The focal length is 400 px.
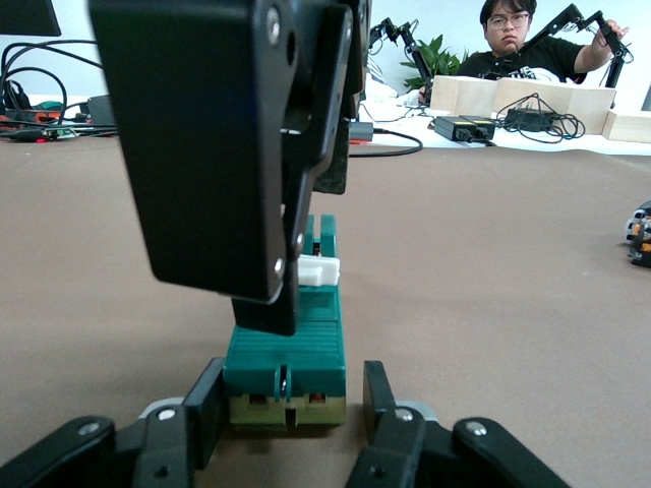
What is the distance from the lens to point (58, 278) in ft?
0.79

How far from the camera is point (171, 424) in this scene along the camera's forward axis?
0.11 meters

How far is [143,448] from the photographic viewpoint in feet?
0.30

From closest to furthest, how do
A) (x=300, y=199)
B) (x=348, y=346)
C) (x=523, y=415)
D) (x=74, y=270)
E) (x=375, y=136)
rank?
(x=300, y=199) → (x=523, y=415) → (x=348, y=346) → (x=74, y=270) → (x=375, y=136)

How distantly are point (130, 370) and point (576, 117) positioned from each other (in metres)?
0.93

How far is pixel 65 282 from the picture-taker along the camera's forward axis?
237mm

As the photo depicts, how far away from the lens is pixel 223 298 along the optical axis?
22.6 centimetres

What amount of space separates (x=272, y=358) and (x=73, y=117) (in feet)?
2.86

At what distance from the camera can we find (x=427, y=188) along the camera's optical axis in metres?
0.43

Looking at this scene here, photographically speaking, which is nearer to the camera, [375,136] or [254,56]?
[254,56]

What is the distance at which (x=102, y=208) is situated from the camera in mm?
347

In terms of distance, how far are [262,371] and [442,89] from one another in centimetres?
107.4

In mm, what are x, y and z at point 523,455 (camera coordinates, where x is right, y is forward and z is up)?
(48, 96, -51)

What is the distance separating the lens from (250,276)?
0.09 m

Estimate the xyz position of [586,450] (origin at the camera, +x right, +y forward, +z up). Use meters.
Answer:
(0.094, 0.143, -0.074)

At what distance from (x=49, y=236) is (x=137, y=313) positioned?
0.471 ft

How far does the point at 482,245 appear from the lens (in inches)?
11.78

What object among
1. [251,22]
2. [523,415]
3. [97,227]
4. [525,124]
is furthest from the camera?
[525,124]

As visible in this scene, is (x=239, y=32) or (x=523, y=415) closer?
(x=239, y=32)

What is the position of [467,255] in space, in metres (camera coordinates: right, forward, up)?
(0.100, 0.282, -0.005)

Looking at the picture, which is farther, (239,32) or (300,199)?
(300,199)

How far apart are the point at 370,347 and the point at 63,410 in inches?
5.15

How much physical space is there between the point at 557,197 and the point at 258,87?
0.43m
